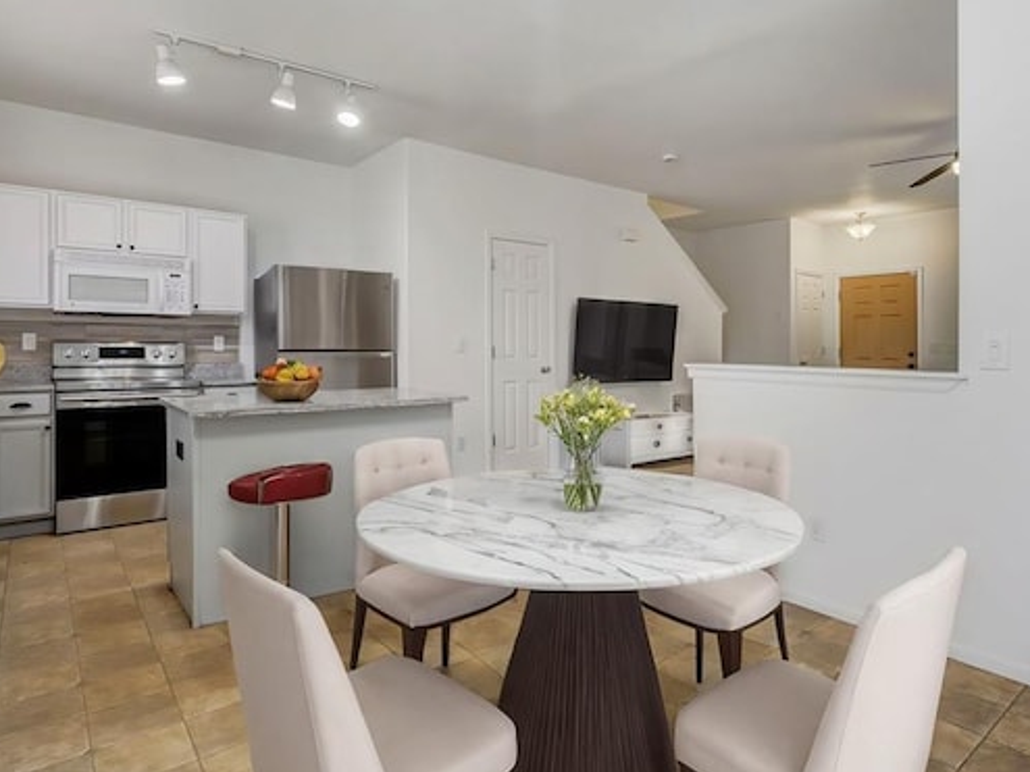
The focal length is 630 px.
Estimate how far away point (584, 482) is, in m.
1.764
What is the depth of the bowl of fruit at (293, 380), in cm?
297.9
